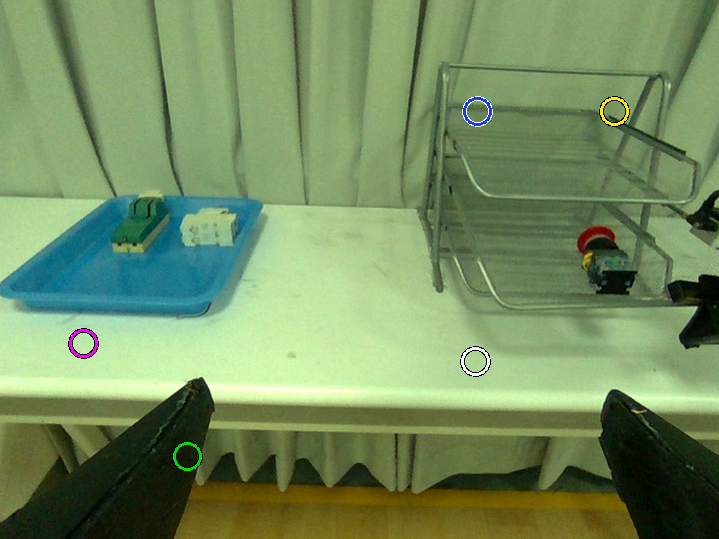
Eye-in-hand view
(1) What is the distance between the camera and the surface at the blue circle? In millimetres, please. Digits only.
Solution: 703
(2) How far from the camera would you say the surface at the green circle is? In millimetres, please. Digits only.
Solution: 89
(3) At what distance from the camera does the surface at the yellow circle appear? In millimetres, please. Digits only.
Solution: 721
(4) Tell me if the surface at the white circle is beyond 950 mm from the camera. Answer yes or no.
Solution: No
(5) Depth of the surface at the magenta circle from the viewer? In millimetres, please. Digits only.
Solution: 508
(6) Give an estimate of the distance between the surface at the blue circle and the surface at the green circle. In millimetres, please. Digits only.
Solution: 698
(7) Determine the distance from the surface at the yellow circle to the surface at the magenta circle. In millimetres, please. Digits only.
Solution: 772
